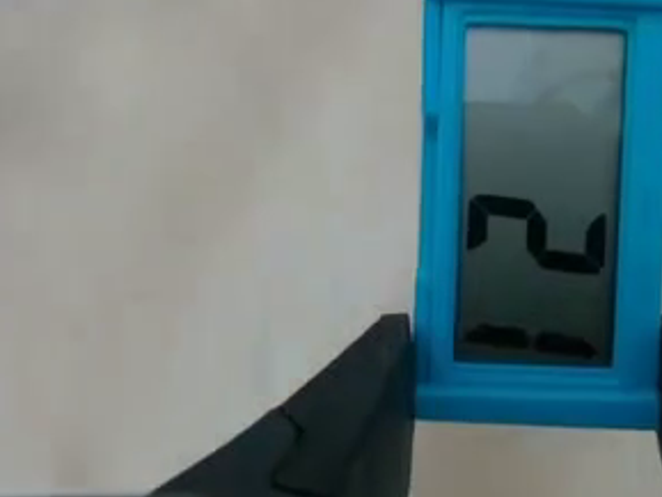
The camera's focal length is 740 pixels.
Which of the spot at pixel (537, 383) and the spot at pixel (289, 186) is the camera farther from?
spot at pixel (289, 186)
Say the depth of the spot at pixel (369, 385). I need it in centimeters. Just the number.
8.2
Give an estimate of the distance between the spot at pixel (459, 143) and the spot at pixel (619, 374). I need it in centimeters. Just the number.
3.7
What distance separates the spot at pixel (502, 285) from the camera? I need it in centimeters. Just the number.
9.7
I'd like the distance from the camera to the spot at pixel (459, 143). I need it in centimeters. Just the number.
9.7
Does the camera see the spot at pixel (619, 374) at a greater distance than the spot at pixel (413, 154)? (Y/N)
N
